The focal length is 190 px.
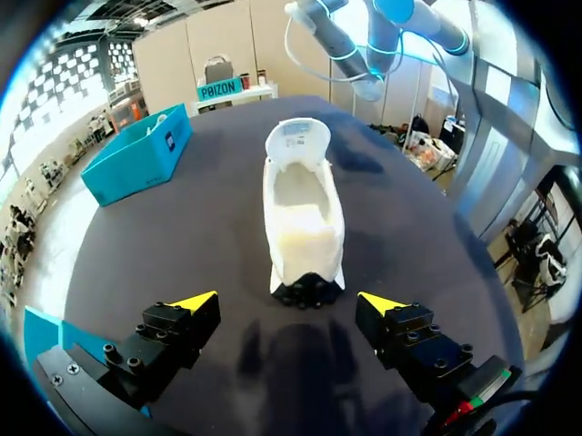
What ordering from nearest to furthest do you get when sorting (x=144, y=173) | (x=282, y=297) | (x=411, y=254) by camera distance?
(x=282, y=297)
(x=411, y=254)
(x=144, y=173)

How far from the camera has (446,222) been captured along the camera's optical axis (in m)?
0.290

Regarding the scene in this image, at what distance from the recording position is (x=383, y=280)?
0.235 meters

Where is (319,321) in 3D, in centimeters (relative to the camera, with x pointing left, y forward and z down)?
(-3.7, 21.0, 11.9)

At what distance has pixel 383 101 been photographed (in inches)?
75.45

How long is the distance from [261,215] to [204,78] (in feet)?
5.984

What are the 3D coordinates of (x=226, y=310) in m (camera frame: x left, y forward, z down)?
(0.081, 0.222, 0.114)

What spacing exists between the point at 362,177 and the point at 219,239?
0.308m

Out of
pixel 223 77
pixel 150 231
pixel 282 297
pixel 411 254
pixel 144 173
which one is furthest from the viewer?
pixel 223 77

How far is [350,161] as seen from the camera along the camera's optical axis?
1.394 feet

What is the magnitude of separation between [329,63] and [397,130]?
1.336 m

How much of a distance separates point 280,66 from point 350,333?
7.438 feet

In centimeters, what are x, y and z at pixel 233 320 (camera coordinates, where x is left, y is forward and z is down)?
(7.1, 21.4, 12.3)

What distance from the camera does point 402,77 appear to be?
1.592m

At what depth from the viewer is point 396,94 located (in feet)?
5.944

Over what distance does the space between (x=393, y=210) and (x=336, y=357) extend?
0.869ft

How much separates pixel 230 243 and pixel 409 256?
28.2 centimetres

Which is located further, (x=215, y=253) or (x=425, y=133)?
(x=425, y=133)

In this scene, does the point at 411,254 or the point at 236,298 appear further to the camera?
the point at 411,254

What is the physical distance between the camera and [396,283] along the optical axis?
0.229 meters

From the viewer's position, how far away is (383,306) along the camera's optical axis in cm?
7.5

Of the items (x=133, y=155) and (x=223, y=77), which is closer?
(x=133, y=155)

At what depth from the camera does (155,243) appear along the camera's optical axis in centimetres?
29.5
